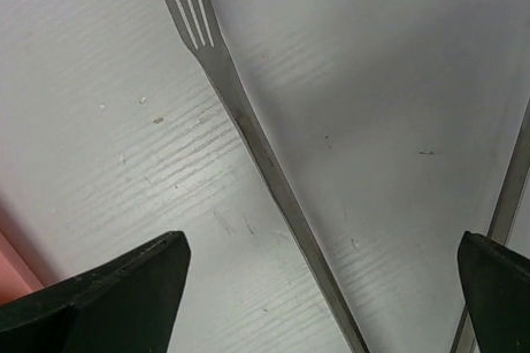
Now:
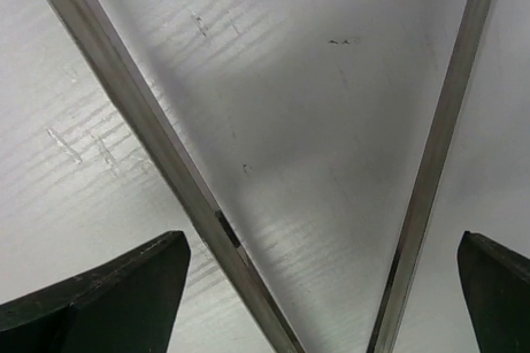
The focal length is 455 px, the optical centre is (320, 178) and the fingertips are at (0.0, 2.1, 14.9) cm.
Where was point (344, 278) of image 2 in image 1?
[423, 330]
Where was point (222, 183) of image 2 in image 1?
[336, 252]
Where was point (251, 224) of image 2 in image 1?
[354, 284]
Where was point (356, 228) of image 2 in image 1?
[435, 290]
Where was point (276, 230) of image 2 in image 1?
[373, 289]
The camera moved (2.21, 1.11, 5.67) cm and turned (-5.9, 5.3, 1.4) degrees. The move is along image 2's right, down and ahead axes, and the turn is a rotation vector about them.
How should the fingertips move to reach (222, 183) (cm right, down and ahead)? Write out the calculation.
Same point in image 1: (336, 252)
Lens distortion: small
Without the rotation = (336, 252) rotated by (5.9, -5.3, -1.4) degrees = (295, 205)
Disparity in x = 295 - 222 = 73 px
Pixels from centre = 295 - 320 = -25 px
Depth = (focal length × move right - pixels from centre × move ahead) / disparity = (455 × 2.21 - (-25) × 5.67) / 73 = (1005.55 - (-141.75)) / 73 = 1147.3 / 73 = 15.7 cm
Right of the camera = (x - centre x) × depth / focal length = (222 - 320) × 15.7 / 455 = -3.4 cm
Down from the camera = (y - centre y) × depth / focal length = (183 - 178) × 15.7 / 455 = 0.2 cm
From the fingertips = (right, down, depth) - fingertips = (-3.4, 0.2, 15.7) - (0.0, 2.1, 14.9) = (-3.4, -1.9, 0.8) cm
Between the fingers? no
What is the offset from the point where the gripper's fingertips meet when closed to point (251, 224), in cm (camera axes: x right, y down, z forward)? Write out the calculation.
Same point in image 1: (354, 284)
Lens distortion: small
Without the rotation = (354, 284) rotated by (5.9, -5.3, -1.4) degrees = (314, 235)
Disparity in x = 314 - 251 = 63 px
Pixels from centre = 314 - 320 = -6 px
Depth = (focal length × move right - pixels from centre × move ahead) / disparity = (455 × 2.21 - (-6) × 5.67) / 63 = (1005.55 - (-34.02)) / 63 = 1039.57 / 63 = 16.5 cm
Right of the camera = (x - centre x) × depth / focal length = (251 - 320) × 16.5 / 455 = -2.5 cm
Down from the camera = (y - centre y) × depth / focal length = (224 - 178) × 16.5 / 455 = 1.7 cm
From the fingertips = (right, down, depth) - fingertips = (-2.5, 1.7, 16.5) - (0.0, 2.1, 14.9) = (-2.5, -0.4, 1.6) cm
Between the fingers? maybe
